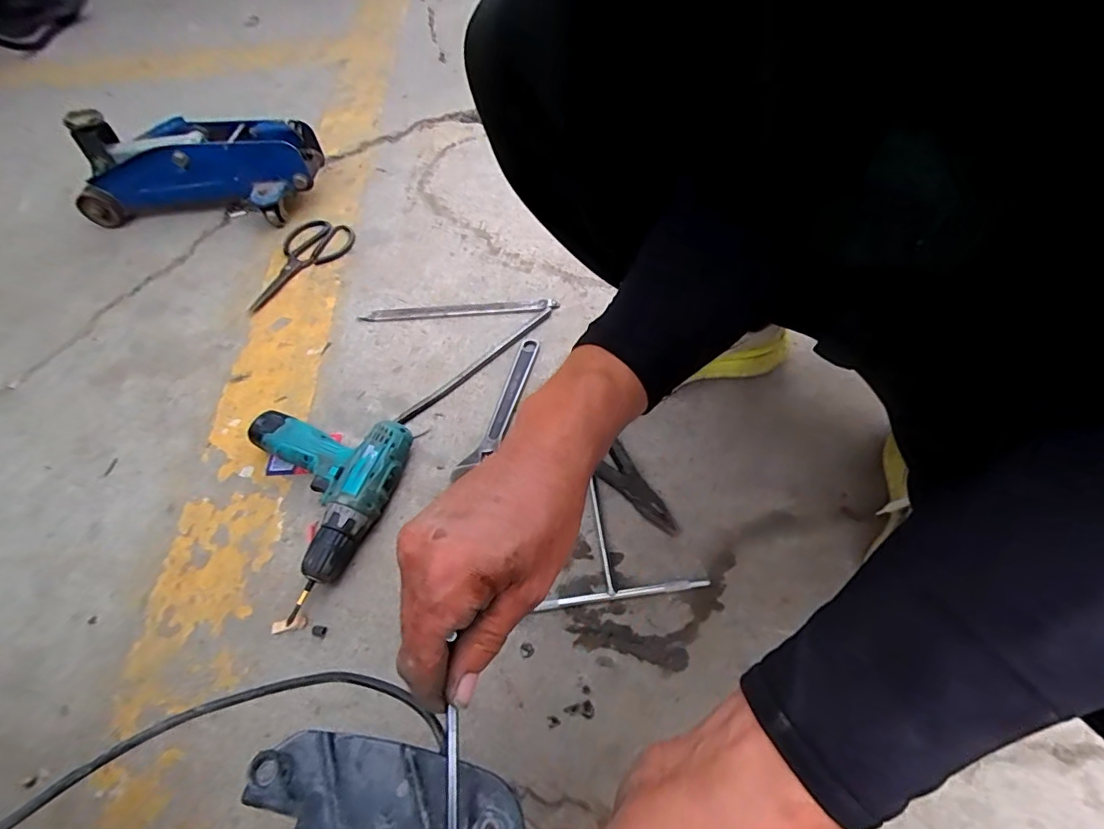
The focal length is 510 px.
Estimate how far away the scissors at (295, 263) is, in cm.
85.9
